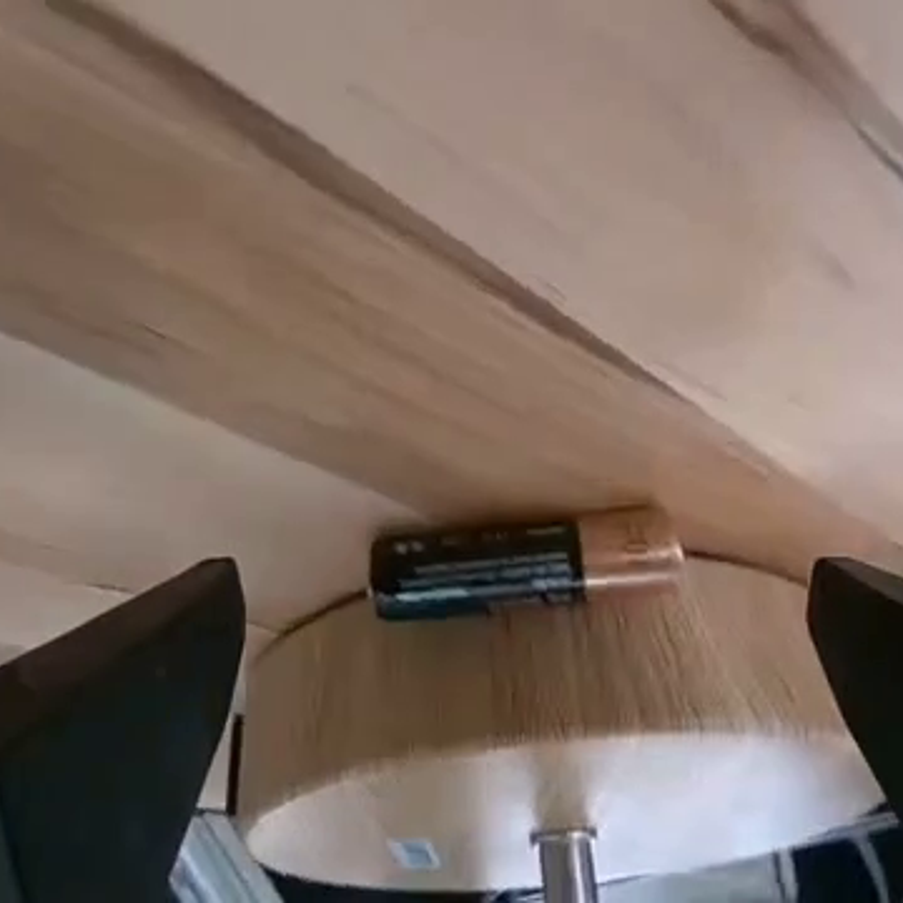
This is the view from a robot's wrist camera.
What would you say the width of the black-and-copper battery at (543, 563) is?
1.3 cm

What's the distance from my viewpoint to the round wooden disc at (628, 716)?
13.4 cm

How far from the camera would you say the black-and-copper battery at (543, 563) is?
13.3 cm

